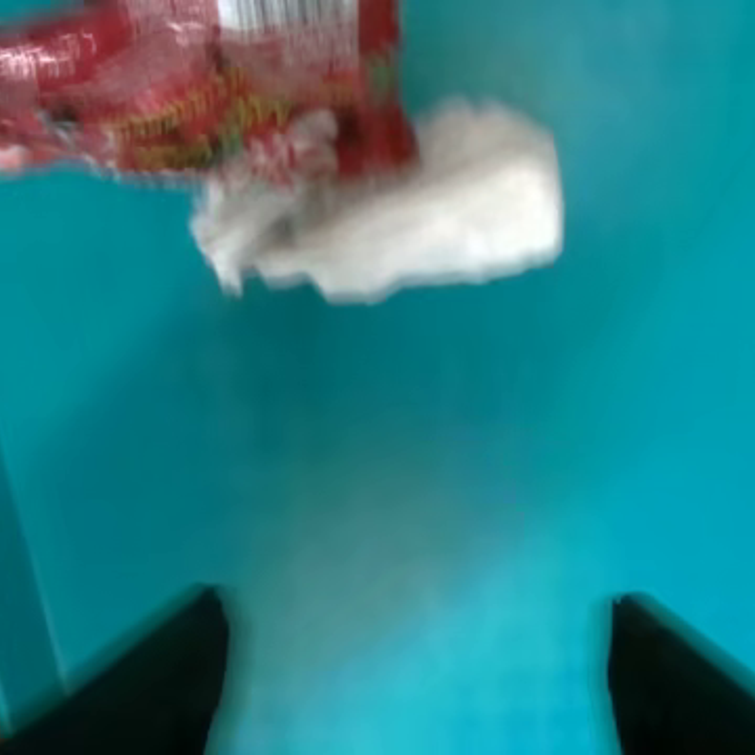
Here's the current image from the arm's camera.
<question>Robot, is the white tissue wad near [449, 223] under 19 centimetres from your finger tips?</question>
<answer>Yes.</answer>
